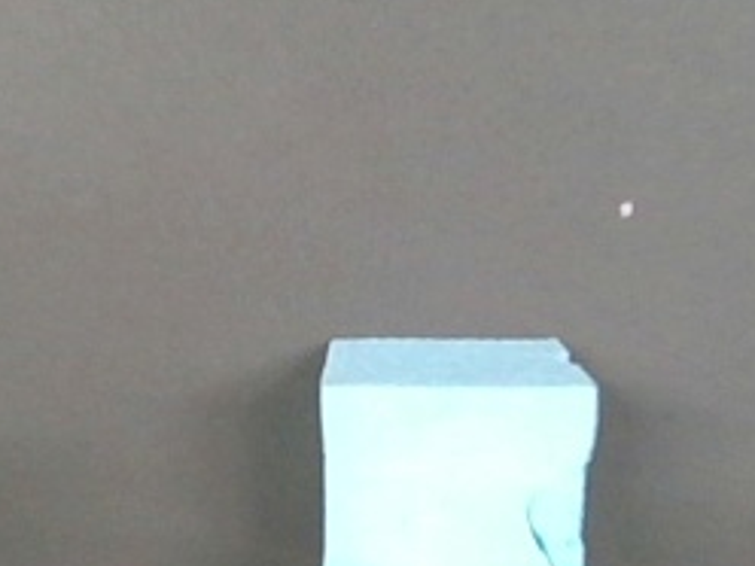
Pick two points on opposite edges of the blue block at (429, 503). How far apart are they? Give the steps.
Real size ≈ 5.5 cm
Endpoints: (324, 503), (586, 503)
Size in the image = 586 - 324 = 262 px
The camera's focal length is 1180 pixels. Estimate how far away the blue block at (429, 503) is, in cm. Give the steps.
Distance = focal length * real size / size in the image = 1180 * 5.5 / 262 = 24.8 cm
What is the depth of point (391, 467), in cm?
24.8
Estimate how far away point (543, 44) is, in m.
0.29
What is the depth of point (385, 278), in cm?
29.9
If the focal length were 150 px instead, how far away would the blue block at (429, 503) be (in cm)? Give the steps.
Distance = focal length * real size / size in the image = 150 * 5.5 / 262 = 3.1 cm
